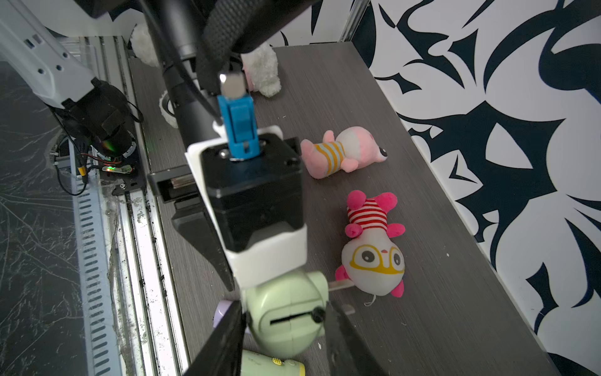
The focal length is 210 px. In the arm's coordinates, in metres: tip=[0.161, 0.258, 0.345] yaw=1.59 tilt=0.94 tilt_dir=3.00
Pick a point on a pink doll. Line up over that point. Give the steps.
Pink doll: at (351, 152)
Spot straight below the gripper: (291, 309)
Error right in the picture: about 0.192 m
Error up in the picture: about 0.284 m
Picture right, in the arm's axes = (cos(yaw), sin(yaw)) = (cos(1.59), sin(1.59)) = (-0.019, 1.000)
Picture up, in the arm's axes = (-sin(yaw), cos(yaw)) = (-1.000, -0.019)
Move = error right * picture right + error up * picture up = 0.192 * (-0.019, 1.000) + 0.284 * (-1.000, -0.019) = (-0.288, 0.187) m
New position = tip + move = (0.161, 0.258) + (-0.288, 0.187) = (-0.127, 0.445) m
Distance to move = sqrt((-0.288)^2 + 0.187^2) = 0.343 m
Lined up before the move (within 0.02 m)? 0.343 >= 0.02, so no
